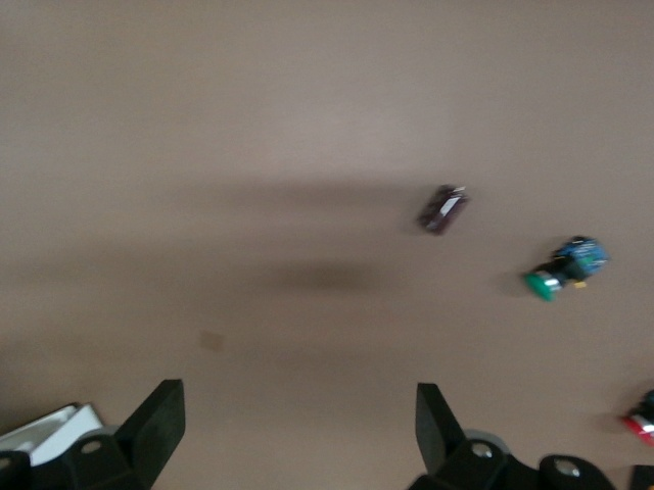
* **the surface at (473, 216) distance from the surface at (84, 353):** 20.2 inches.
* **the surface at (216, 38) vs the surface at (625, 401) farther:** The surface at (625, 401).
* **the surface at (473, 216) camera range:** 17.4 inches.
* **the surface at (544, 374) camera depth:** 19.0 inches.
* **camera-to-surface at (84, 353) distance:** 19.9 inches.
* **the surface at (377, 330) distance to camera:** 18.9 inches.
* **viewer distance to the surface at (374, 396):** 19.7 inches.
